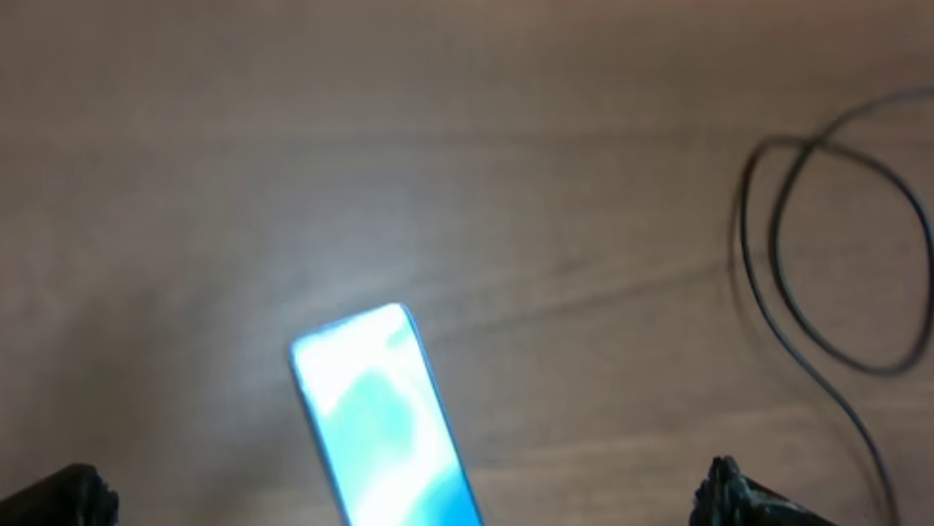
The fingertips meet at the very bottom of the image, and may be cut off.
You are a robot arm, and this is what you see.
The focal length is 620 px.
tool tip to the phone along axis (millimeters)	216
the phone left or right of hand	left
